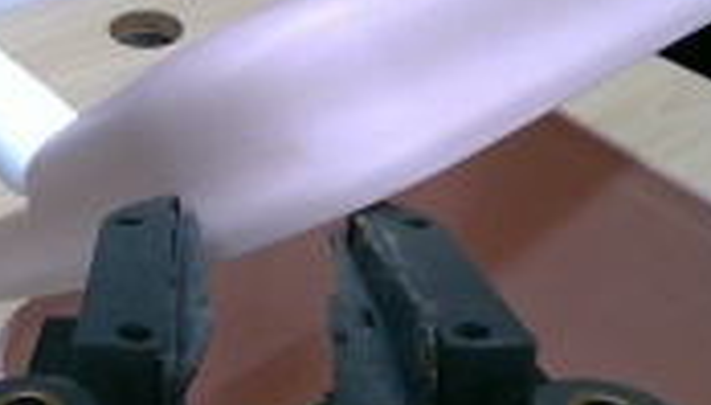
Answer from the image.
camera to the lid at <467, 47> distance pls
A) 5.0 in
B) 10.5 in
A)
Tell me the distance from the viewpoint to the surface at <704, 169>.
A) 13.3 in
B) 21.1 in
B)
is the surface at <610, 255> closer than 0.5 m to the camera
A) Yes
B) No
A)
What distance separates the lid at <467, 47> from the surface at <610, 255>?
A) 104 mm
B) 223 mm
B)
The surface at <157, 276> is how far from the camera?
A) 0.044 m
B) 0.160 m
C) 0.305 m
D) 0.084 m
D)
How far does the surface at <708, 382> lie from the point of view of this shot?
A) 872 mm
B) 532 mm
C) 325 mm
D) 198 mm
C)
